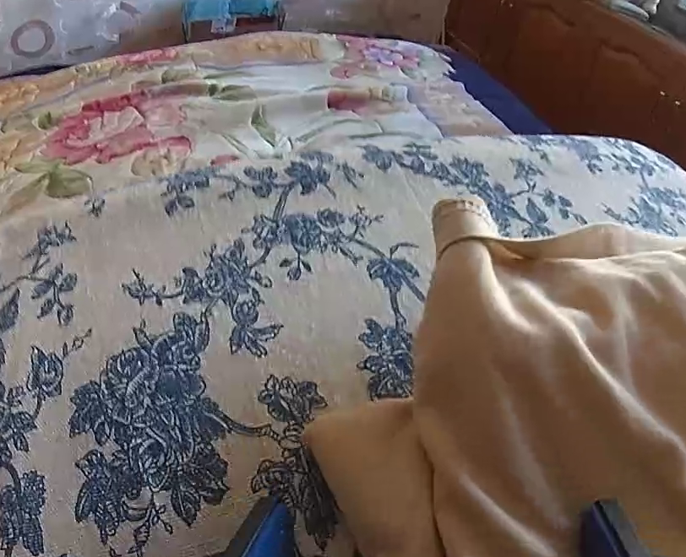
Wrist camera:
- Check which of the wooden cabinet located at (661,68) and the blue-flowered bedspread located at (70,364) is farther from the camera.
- the wooden cabinet
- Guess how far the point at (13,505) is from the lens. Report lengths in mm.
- 108 mm
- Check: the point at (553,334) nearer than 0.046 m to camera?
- no
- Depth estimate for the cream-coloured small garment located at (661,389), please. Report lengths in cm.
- 10.8 cm
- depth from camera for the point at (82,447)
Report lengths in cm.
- 12.3 cm
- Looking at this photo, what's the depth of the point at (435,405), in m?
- 0.116 m
